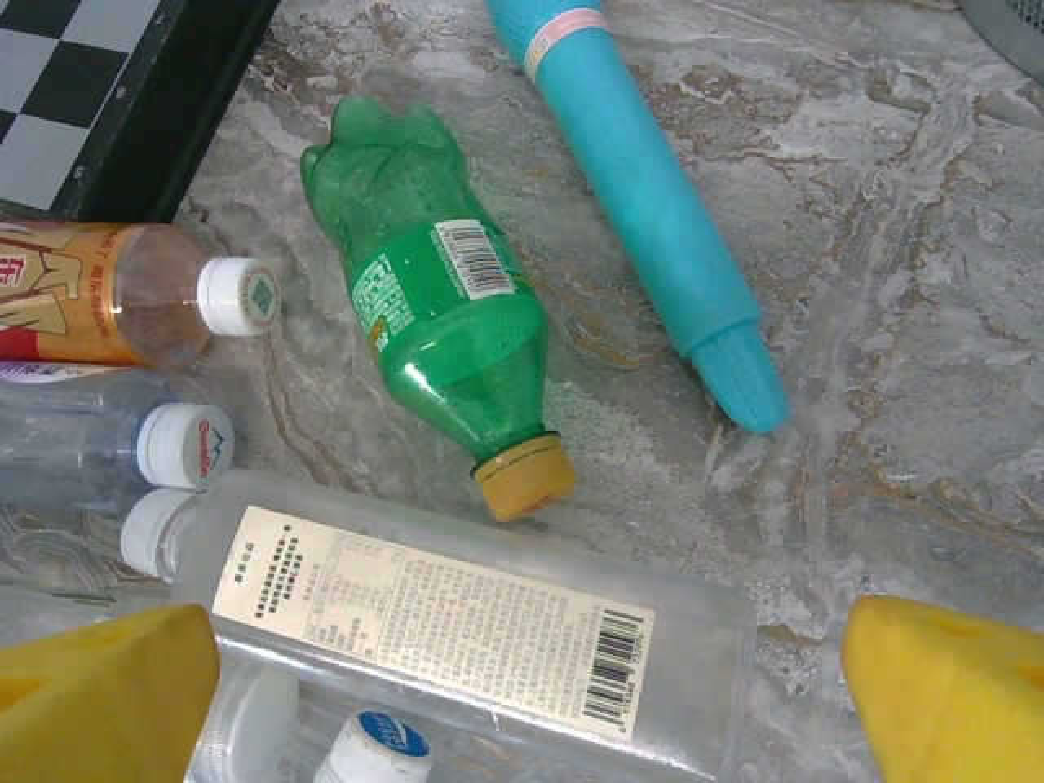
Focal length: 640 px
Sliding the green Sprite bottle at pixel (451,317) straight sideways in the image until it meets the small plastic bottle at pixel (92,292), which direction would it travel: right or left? left
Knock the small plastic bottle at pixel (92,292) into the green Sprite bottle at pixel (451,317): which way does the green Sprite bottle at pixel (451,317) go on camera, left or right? right
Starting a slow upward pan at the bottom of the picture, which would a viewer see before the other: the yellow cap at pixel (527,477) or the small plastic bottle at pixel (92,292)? the yellow cap
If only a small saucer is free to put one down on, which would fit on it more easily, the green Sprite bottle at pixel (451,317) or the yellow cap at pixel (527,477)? the yellow cap
